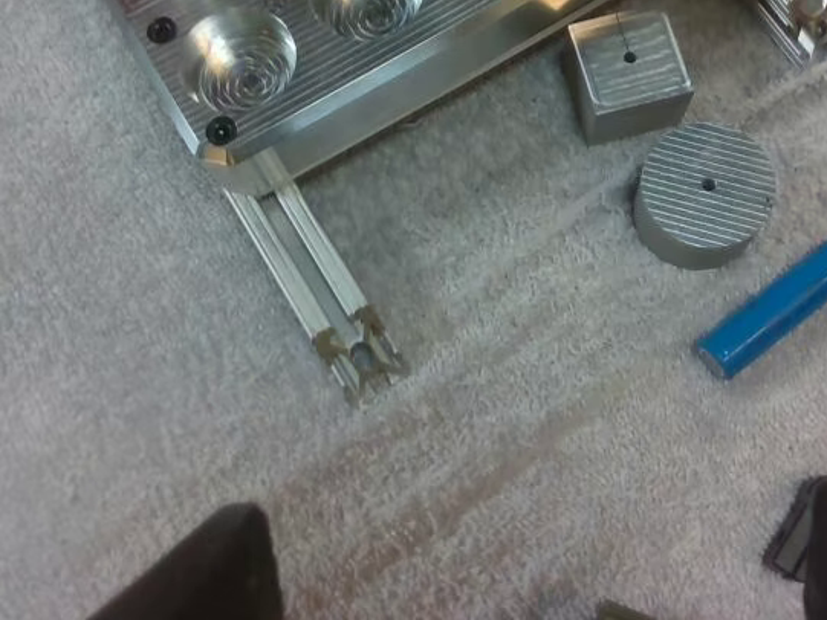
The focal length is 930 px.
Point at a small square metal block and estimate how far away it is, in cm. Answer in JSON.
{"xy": [627, 74], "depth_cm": 35.5}
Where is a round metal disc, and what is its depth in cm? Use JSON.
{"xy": [705, 199], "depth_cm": 34.2}
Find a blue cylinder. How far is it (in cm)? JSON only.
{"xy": [797, 295], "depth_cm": 34.4}
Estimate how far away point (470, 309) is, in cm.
36.0
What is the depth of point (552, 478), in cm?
34.1
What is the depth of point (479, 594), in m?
0.330
